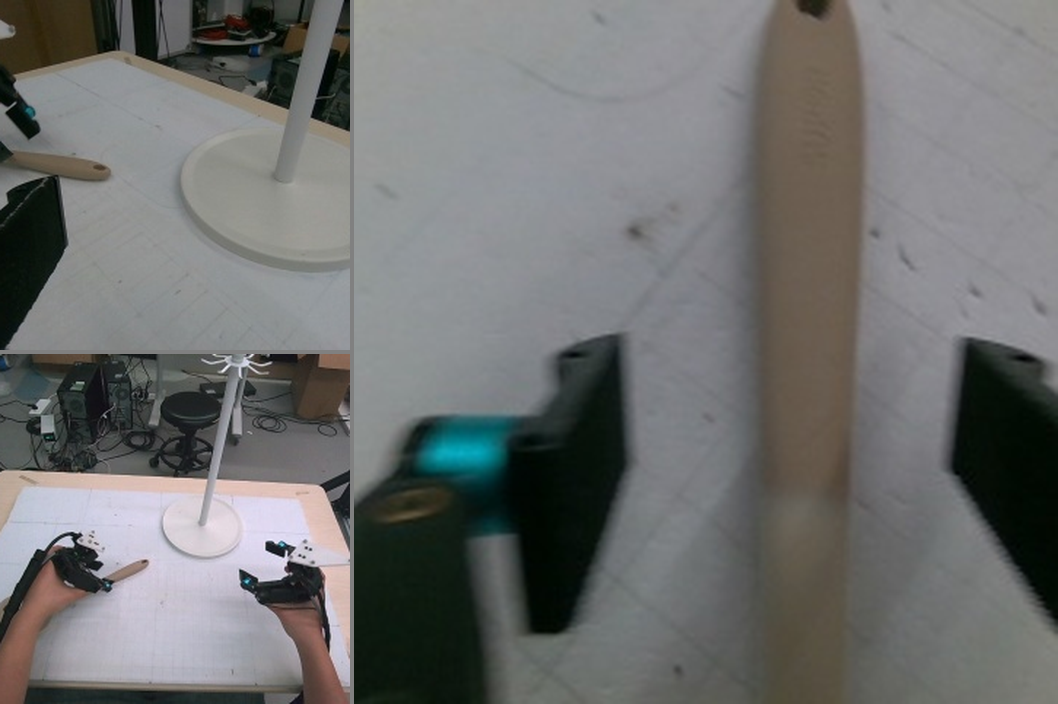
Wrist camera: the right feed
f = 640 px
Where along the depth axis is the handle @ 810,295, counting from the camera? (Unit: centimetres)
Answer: about 12.4 centimetres
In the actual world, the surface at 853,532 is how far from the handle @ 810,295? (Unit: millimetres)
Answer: about 46 millimetres
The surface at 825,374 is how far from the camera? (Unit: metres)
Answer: about 0.120 metres
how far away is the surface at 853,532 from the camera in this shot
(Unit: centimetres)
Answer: about 12.0 centimetres
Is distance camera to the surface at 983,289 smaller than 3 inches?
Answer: no
